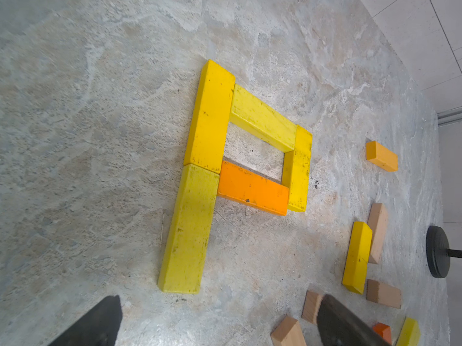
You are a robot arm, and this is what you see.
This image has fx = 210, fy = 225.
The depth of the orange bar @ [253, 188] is 7.4 in.
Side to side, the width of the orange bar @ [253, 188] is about 1.1 in.
